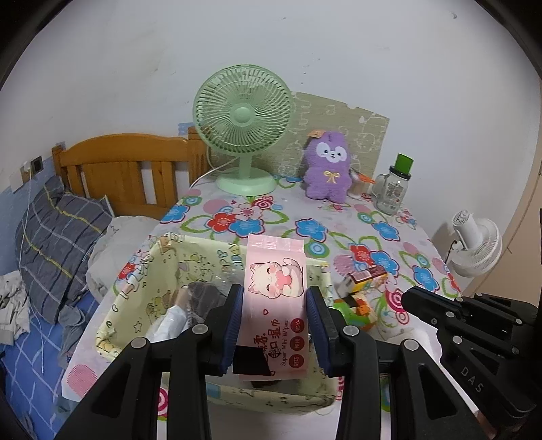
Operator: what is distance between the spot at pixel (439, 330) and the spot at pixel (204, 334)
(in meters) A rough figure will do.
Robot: 0.14 meters.
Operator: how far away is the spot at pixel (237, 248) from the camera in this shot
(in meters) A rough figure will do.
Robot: 0.23 meters.
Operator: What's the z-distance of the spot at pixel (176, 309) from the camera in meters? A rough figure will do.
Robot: 0.22 meters.
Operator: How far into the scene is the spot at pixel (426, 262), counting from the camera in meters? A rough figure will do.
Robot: 0.41 meters.
